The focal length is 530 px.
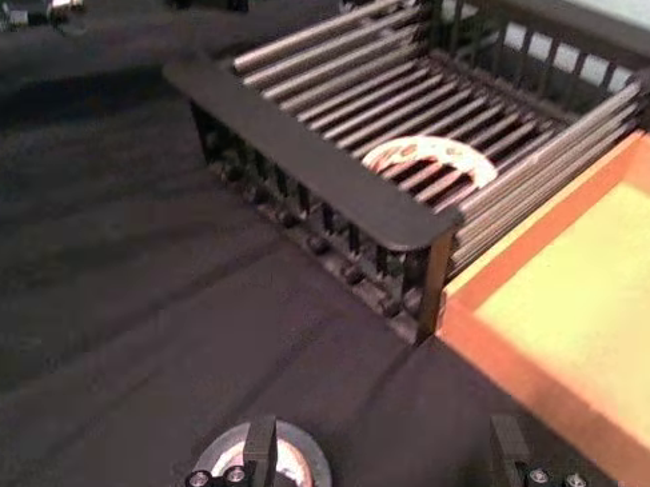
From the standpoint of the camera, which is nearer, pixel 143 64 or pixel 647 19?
pixel 647 19

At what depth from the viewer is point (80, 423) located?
0.871 feet

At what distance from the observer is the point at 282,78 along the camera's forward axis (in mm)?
395

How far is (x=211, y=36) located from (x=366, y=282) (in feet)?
1.225

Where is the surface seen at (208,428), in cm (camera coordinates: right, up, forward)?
(-5.7, -9.1, 25.8)

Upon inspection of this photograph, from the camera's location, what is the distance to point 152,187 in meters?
0.393

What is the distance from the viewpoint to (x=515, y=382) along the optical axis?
247 mm

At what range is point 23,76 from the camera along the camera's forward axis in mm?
518

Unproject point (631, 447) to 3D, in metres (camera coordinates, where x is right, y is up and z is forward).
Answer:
(0.127, -0.085, 0.203)

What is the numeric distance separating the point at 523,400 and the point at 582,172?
14.9cm

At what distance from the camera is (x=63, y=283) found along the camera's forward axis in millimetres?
333

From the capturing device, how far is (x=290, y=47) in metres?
0.377

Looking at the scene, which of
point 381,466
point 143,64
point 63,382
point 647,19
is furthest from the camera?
point 143,64

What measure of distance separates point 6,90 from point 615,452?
55.4cm

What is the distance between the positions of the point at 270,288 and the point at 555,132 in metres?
0.242

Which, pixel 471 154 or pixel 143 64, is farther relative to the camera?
pixel 143 64

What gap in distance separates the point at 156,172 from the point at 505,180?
10.24 inches

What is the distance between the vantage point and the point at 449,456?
23.8 centimetres

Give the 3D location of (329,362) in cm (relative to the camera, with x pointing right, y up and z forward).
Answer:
(0.2, -6.4, 27.9)

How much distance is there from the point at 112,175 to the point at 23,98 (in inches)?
6.22

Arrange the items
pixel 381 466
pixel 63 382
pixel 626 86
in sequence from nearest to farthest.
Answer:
pixel 381 466 → pixel 63 382 → pixel 626 86

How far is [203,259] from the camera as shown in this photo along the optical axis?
33.9cm

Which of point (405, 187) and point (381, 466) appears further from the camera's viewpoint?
point (405, 187)
